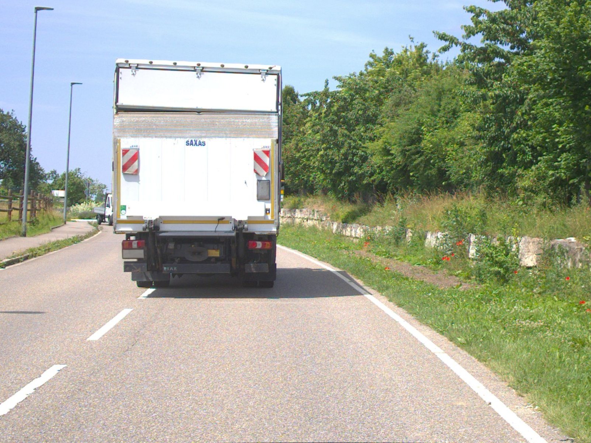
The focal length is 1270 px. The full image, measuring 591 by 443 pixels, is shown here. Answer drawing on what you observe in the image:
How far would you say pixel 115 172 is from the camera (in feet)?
62.0

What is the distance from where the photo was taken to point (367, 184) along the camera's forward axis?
5366cm

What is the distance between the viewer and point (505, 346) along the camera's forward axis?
12.5m

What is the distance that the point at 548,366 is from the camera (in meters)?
11.1

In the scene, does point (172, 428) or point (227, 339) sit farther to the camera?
point (227, 339)

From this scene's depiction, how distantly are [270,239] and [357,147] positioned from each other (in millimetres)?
32169

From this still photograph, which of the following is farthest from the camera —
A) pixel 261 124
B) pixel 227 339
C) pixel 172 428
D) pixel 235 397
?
pixel 261 124

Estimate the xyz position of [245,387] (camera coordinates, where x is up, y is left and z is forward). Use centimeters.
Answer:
(-133, 41, 1023)

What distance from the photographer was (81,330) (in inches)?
571

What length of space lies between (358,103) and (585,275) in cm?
3463

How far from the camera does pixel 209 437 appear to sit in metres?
8.20

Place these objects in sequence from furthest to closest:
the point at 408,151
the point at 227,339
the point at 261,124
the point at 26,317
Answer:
the point at 408,151
the point at 261,124
the point at 26,317
the point at 227,339

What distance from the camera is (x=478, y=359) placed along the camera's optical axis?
12232 mm

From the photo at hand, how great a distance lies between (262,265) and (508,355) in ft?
25.2

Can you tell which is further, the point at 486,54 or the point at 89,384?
the point at 486,54

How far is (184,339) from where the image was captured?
13702mm

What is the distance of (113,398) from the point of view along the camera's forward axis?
9.63 meters

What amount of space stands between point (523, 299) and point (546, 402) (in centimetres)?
999

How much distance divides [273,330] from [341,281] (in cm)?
912

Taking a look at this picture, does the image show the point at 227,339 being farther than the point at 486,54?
No

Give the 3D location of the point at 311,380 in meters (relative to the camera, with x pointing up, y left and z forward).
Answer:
(-1.34, -0.14, 10.73)

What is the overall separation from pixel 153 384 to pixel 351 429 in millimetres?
2497

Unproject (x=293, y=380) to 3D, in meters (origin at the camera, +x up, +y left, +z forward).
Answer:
(-1.34, 0.01, 10.79)
